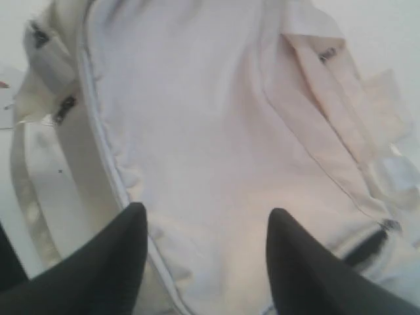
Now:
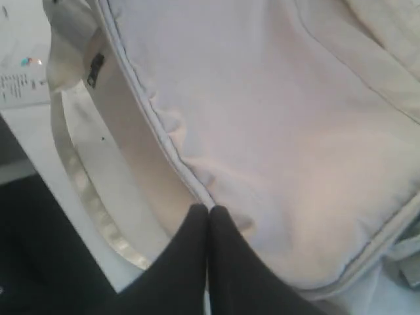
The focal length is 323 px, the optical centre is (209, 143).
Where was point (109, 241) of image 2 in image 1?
hidden
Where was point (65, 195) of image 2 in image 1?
[14, 225]
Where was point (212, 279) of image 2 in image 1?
on the gripper
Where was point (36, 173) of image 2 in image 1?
out of view
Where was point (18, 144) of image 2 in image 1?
out of view
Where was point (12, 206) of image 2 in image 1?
out of view
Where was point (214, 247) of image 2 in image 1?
on the gripper
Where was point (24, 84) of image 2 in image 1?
out of view
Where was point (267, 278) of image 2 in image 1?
on the gripper
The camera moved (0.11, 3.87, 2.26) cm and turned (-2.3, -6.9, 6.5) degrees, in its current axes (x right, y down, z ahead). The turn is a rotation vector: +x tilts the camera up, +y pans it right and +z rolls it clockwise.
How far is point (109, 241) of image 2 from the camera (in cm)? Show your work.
In image 1: hidden, so can't triangulate
Depth by eye ≈ 35.2 cm
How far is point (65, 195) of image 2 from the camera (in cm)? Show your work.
In image 1: (14, 225)
Lens distortion: small
Without the rotation = (14, 225) rotated by (2.3, 6.9, -6.5) degrees = (74, 225)
Parallax in y = 225 - 195 = 30 px
Pixels from centre = 225 - 143 = 82 px
Depth = (focal length * move down - pixels from centre * move ahead) / parallax = (323 * 3.87 - 82 * 2.26) / 30 = (1250.01 - 185.32) / 30 = 1064.69 / 30 = 35.5 cm
